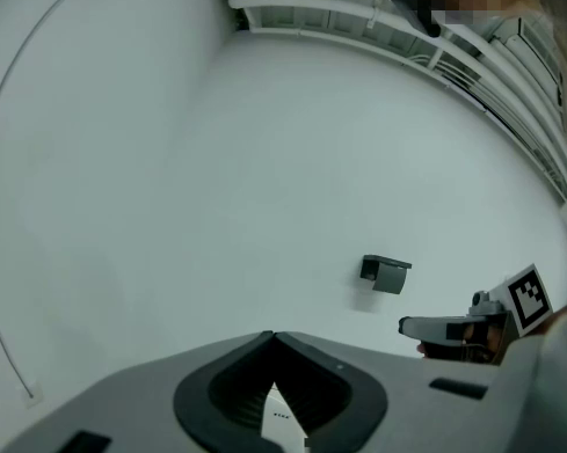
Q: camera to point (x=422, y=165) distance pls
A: 0.781 metres.
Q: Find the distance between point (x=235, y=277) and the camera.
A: 0.705 metres.
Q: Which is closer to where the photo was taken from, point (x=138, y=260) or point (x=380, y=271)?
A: Point (x=380, y=271) is the nearer one.
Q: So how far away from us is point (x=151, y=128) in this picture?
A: Somewhere near 0.650 metres.
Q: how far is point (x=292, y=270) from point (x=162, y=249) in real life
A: Just about 0.623 metres.
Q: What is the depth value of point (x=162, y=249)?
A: Approximately 0.728 metres.
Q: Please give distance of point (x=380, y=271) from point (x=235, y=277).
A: That's roughly 0.587 metres.
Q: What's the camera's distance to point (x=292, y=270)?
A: It's 0.708 metres away.
